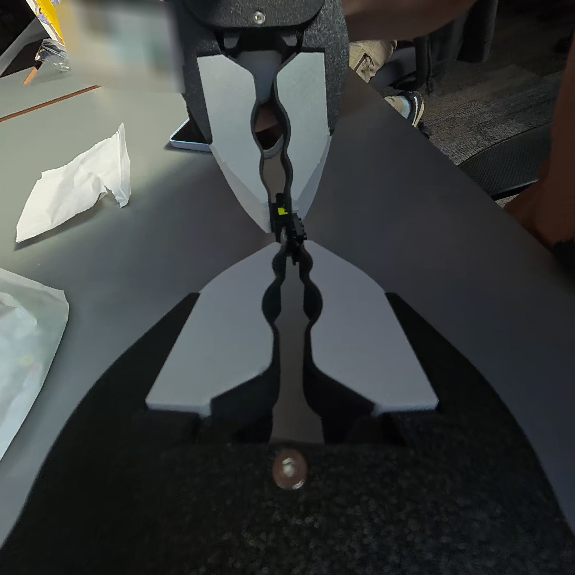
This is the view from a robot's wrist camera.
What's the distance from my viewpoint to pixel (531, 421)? 15.1 centimeters
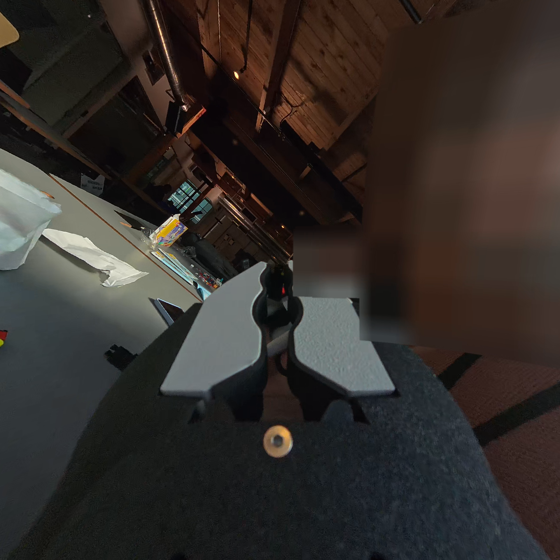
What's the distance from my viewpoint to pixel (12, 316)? 19.7 centimeters
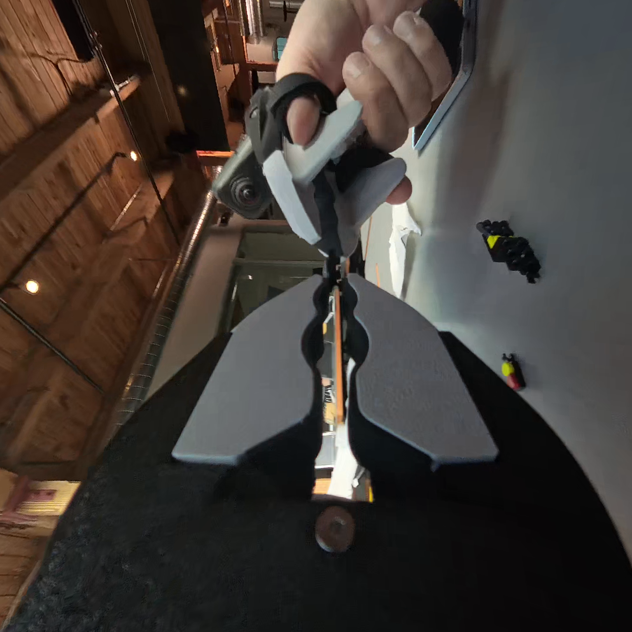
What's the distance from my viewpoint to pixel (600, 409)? 13.0 centimeters
